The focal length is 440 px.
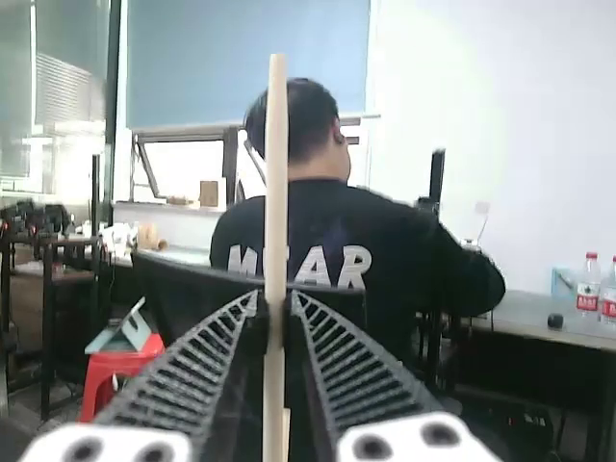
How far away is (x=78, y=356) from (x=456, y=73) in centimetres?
207.0

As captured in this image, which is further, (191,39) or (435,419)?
(191,39)

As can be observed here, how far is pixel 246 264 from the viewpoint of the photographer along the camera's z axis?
80.0 centimetres

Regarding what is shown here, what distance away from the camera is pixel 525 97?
1682 millimetres

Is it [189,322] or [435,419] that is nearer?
[435,419]

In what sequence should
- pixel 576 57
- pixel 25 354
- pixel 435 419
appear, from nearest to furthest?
pixel 435 419
pixel 576 57
pixel 25 354

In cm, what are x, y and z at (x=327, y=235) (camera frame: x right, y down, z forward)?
(4.1, 1.7, 71.4)

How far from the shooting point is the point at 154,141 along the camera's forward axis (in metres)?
2.587

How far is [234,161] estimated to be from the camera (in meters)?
2.328

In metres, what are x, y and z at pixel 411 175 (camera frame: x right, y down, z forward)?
(0.472, -0.213, 1.897)

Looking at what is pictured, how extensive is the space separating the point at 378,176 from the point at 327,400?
191.8 centimetres

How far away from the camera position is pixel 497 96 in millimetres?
1725

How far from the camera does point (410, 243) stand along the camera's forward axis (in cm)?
71.7

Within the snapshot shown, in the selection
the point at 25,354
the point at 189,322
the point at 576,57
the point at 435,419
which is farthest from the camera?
the point at 25,354

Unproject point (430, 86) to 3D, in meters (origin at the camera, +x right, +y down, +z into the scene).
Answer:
(0.535, -0.580, 1.833)

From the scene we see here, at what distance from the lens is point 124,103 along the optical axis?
8.621ft

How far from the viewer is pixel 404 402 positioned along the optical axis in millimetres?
88

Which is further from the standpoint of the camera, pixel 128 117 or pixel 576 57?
pixel 128 117

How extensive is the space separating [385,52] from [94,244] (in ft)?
5.158

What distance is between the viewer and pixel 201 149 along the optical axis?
2450 millimetres

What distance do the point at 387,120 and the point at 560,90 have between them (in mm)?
657

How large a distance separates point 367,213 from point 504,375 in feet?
3.498

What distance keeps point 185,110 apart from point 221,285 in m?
2.018
